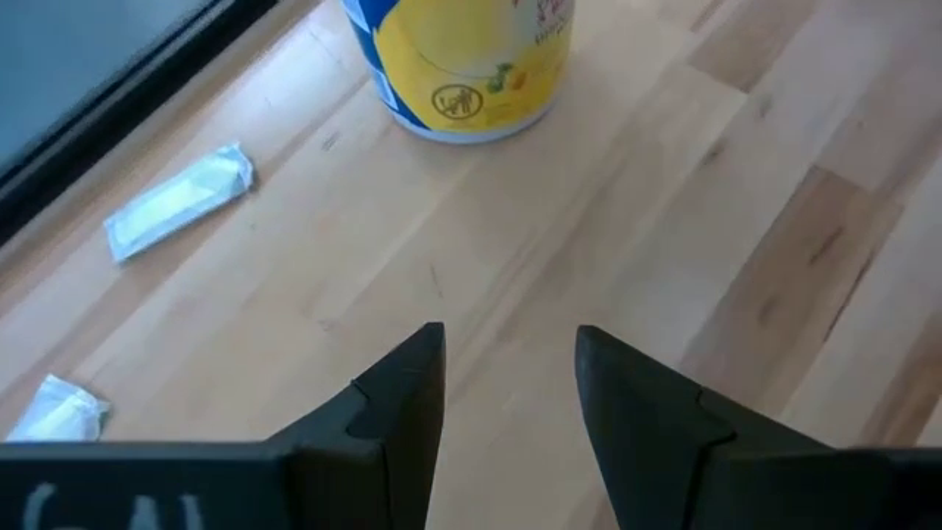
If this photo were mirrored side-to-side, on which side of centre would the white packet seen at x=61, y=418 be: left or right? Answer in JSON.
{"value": "right"}
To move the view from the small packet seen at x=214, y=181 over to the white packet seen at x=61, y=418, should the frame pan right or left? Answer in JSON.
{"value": "left"}
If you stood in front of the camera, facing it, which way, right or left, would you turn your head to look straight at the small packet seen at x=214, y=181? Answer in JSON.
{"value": "right"}
